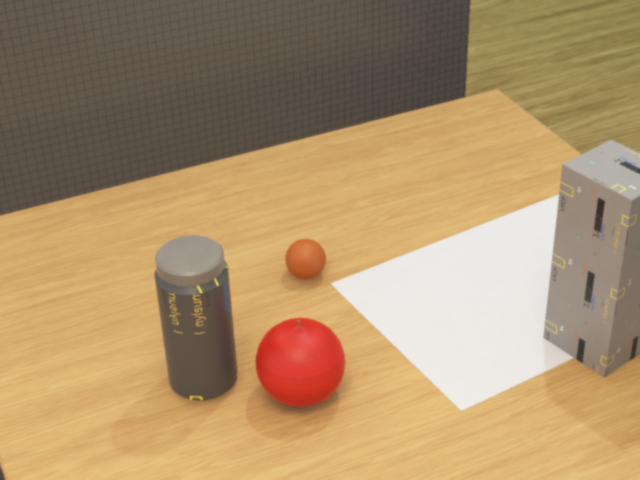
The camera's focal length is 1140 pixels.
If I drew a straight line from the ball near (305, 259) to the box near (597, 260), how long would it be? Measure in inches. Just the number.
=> 12.1
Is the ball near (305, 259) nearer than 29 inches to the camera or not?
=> no
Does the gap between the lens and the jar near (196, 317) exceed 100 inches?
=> no
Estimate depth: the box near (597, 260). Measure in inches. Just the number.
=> 39.8
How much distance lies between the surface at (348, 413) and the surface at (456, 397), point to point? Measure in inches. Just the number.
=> 4.0
